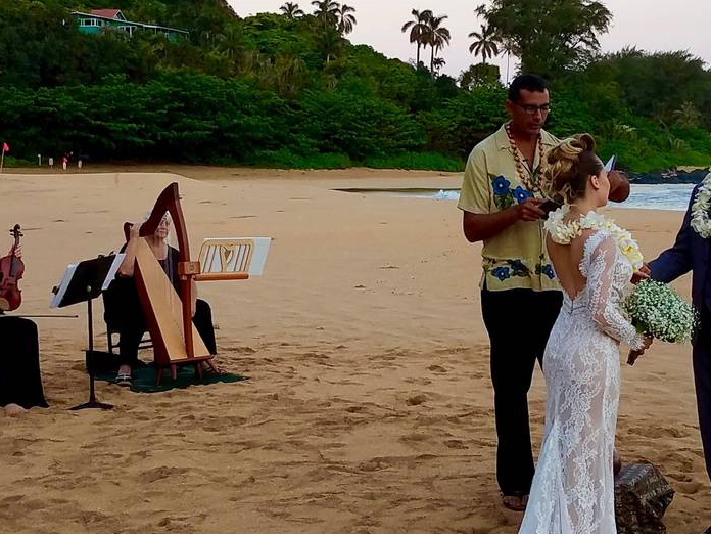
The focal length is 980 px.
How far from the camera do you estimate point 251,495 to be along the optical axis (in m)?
5.11

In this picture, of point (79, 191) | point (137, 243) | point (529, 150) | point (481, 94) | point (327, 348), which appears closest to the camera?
point (529, 150)

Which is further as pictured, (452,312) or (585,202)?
(452,312)

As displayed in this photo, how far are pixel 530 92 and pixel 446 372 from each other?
3976 mm

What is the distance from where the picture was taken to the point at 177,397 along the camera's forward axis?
24.2 feet

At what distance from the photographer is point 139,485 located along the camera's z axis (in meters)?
5.33

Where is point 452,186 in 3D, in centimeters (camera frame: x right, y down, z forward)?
(432, -359, 4397)

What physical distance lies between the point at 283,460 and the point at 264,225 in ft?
49.0

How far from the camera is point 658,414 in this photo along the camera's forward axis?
6.57 meters

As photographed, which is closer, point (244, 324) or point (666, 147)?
point (244, 324)

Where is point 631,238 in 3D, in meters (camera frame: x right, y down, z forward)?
(1.09, -0.11, 3.84)

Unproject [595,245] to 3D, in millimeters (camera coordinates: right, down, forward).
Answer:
(915, -84, 3725)

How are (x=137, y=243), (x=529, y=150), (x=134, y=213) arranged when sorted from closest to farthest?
(x=529, y=150) < (x=137, y=243) < (x=134, y=213)

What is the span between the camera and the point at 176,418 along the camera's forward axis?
22.2ft

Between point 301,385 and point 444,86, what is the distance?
67963 mm

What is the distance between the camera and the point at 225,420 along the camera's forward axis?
6.64m

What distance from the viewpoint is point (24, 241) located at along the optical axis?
17.6 m

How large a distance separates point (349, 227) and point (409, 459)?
1453cm

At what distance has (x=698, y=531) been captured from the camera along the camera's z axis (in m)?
4.37

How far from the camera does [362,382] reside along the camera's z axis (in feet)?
25.3

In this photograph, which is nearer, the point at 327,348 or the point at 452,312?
the point at 327,348

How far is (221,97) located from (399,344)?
43.8 meters

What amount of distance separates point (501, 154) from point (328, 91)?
56.3 m
